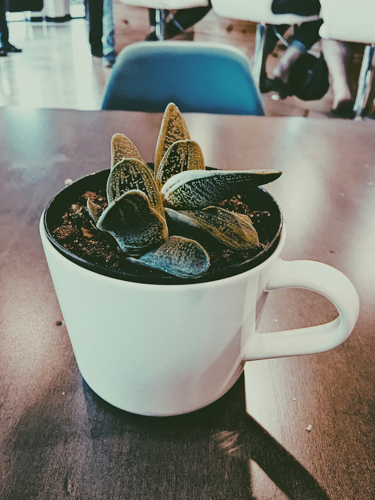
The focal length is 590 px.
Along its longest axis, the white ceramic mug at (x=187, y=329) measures 11.5 centimeters.
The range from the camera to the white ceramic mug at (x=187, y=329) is 22.5 centimeters.
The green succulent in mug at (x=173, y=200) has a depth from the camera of 23.3 centimeters.
